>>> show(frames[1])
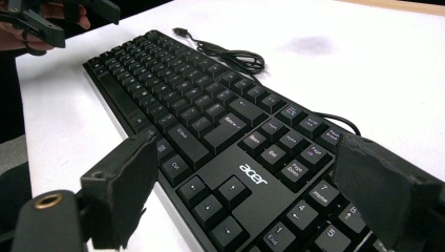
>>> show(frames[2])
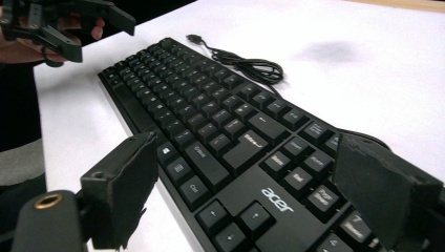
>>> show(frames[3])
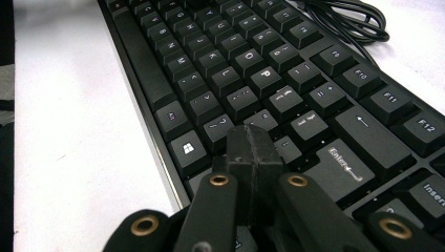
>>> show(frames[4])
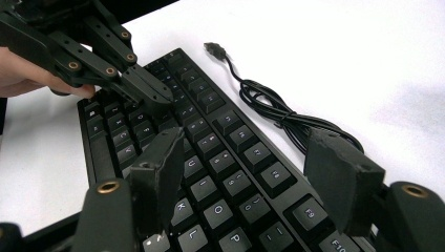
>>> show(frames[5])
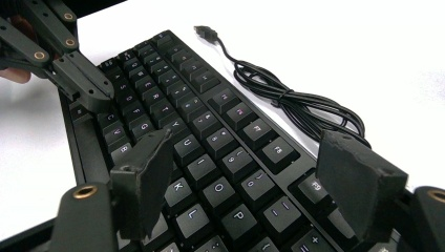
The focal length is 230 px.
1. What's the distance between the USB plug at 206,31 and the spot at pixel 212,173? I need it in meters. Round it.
About 0.18 m, straight-line.
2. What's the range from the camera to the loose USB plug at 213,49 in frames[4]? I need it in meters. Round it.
Close to 0.26 m.
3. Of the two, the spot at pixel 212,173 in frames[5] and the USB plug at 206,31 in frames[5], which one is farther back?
The farther one is the USB plug at 206,31 in frames[5].
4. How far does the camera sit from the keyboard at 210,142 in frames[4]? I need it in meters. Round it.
It's roughly 0.16 m from the lens.
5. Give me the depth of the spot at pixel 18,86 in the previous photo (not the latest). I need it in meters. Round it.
The camera is 0.20 m from the spot at pixel 18,86 in the previous photo (not the latest).
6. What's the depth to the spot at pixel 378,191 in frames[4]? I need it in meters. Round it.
Its depth is about 0.06 m.
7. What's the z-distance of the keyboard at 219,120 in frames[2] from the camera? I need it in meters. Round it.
Somewhere near 0.20 m.
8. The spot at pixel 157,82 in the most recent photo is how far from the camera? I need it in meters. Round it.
I'd say 0.20 m.
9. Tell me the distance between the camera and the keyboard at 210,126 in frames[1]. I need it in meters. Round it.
Its depth is about 0.19 m.
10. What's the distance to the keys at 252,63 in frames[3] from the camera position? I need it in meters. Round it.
Around 0.14 m.
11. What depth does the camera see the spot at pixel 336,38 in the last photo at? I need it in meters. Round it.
Roughly 0.22 m from the viewpoint.
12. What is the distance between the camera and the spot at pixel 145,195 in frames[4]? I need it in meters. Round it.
0.07 m, roughly.
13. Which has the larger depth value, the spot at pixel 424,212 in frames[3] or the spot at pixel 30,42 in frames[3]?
The farther one is the spot at pixel 30,42 in frames[3].
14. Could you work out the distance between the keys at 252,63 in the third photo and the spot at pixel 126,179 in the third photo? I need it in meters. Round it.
I get 0.10 m.
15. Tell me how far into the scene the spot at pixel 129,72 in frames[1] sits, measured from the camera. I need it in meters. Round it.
0.29 m, roughly.
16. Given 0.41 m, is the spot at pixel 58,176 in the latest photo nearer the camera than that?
yes
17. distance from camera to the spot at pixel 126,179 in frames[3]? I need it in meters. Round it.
0.13 m or so.
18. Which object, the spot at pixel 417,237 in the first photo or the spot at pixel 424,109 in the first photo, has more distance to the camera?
It's the spot at pixel 424,109 in the first photo.
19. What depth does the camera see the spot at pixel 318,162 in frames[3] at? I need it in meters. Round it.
Somewhere near 0.10 m.
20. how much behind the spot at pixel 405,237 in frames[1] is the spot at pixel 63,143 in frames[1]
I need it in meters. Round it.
My estimate is 0.18 m.
